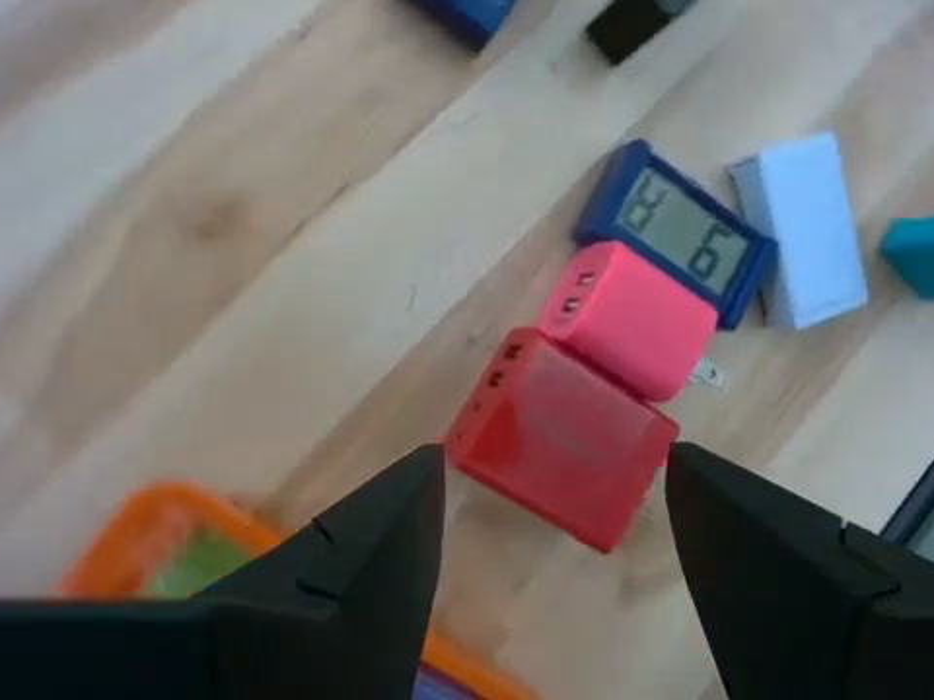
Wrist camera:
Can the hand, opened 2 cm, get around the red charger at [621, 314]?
No.
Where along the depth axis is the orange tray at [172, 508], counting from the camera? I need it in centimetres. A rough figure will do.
The depth is 16 cm.
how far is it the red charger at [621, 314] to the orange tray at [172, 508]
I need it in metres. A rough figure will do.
Just about 0.13 m.
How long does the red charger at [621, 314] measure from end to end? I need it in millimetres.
Around 46 mm, longest side.
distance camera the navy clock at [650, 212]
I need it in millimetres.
It's 194 mm away.
